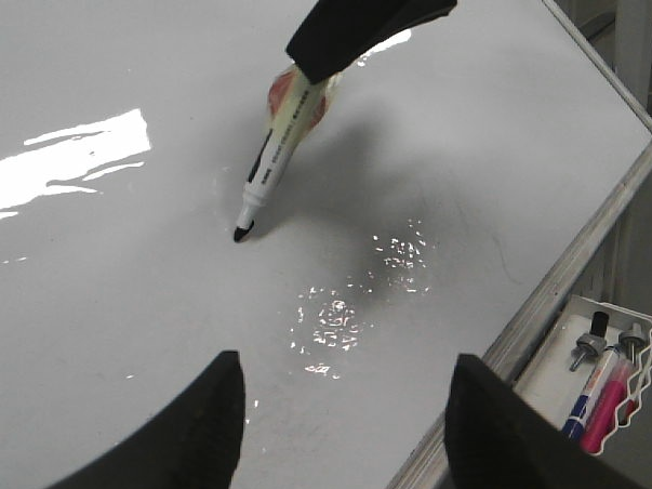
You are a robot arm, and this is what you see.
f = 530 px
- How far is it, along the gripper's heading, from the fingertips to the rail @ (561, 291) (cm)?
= 24.7
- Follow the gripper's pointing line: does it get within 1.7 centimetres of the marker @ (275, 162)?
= No.
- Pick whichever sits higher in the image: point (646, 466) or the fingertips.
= The fingertips.
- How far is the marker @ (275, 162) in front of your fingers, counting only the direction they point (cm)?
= 16.7
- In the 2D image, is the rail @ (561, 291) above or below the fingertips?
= Above.
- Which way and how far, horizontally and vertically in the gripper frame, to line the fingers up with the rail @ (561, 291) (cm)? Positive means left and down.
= [-15.8, 9.9]
